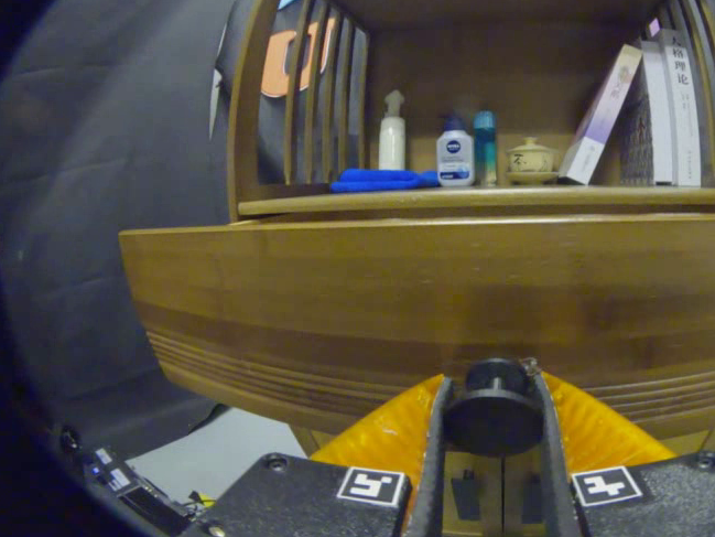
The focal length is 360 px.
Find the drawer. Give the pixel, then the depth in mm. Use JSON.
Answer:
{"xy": [511, 311], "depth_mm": 133}

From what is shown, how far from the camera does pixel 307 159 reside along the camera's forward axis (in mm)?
481

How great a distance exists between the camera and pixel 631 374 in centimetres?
11.8

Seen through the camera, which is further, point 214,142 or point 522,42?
point 214,142

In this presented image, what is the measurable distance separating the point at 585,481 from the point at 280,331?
159 mm

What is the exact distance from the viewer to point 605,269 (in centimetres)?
11.2

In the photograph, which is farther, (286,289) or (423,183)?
(423,183)

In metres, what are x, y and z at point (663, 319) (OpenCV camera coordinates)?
(0.123, 0.029, 0.106)

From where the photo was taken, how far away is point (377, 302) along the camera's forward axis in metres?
0.157

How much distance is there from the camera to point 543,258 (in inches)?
4.81

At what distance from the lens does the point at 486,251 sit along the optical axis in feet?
0.430

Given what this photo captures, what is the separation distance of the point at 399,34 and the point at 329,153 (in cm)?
33.2

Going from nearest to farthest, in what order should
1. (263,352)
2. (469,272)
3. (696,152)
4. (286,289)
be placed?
(469,272) < (286,289) < (263,352) < (696,152)

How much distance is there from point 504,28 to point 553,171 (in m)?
0.340

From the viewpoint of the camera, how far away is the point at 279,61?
99.8 centimetres

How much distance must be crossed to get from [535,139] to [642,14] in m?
0.361

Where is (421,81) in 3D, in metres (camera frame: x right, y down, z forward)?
(0.089, -0.395, 0.568)

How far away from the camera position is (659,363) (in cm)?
11.1
